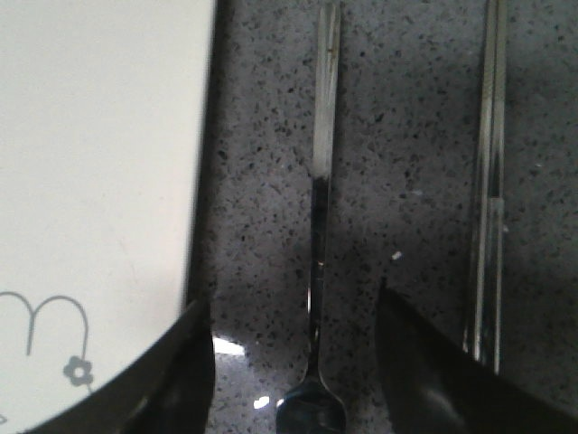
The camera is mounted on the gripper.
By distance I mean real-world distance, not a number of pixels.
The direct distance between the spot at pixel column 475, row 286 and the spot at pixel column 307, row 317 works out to 2.4 in.
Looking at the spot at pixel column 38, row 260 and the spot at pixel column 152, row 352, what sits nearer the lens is the spot at pixel column 152, row 352.
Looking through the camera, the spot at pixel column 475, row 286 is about 6.3 in away.
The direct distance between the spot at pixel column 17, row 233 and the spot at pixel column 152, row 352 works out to 4.8 in.
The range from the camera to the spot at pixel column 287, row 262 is 6.6 in.
